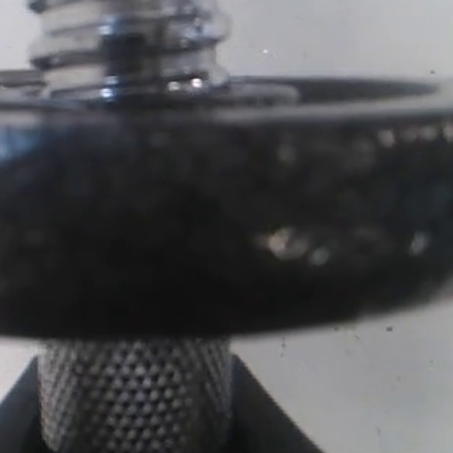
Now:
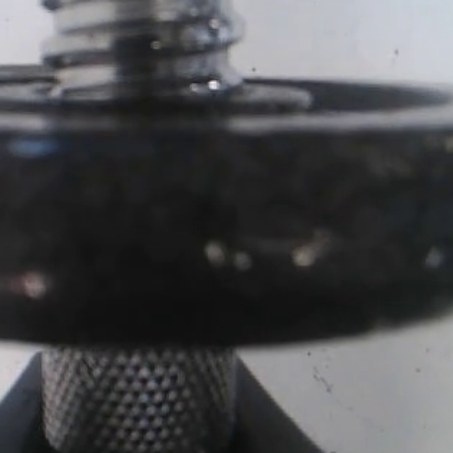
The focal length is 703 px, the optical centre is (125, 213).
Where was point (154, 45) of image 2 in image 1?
moved
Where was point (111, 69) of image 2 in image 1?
moved
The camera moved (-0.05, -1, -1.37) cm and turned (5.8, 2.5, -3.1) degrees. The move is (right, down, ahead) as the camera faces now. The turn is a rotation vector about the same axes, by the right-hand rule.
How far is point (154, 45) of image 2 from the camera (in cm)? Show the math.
Match in image 1: it moved, so can't triangulate
Depth by eye ~ 7.8 cm
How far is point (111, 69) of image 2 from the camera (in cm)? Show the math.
Match in image 1: it moved, so can't triangulate
Depth by eye ~ 8.0 cm
